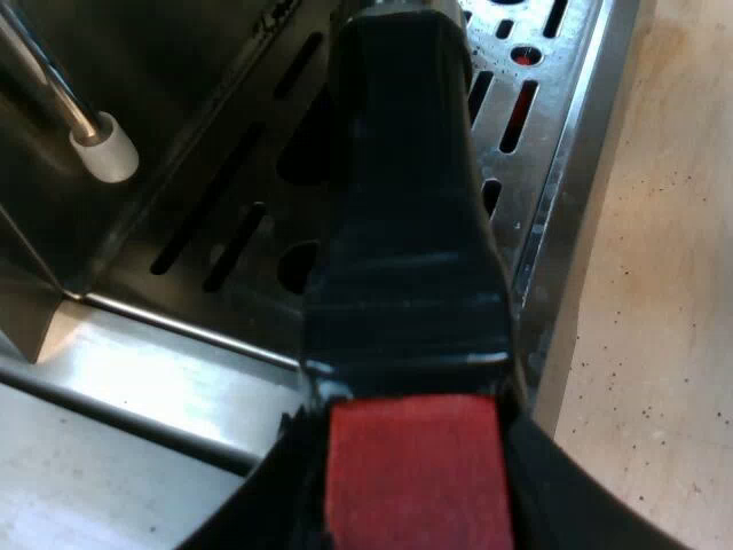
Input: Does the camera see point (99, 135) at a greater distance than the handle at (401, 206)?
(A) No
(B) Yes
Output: (B) Yes
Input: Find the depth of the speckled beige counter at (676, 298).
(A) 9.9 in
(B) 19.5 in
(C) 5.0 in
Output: (A) 9.9 in
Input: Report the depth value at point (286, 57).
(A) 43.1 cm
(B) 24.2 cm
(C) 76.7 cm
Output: (B) 24.2 cm
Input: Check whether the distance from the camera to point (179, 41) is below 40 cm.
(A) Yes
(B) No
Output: (A) Yes
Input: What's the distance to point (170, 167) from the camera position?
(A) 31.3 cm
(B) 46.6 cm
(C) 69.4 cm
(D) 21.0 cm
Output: (D) 21.0 cm
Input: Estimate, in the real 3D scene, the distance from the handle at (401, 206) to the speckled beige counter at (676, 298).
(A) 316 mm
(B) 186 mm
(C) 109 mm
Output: (B) 186 mm
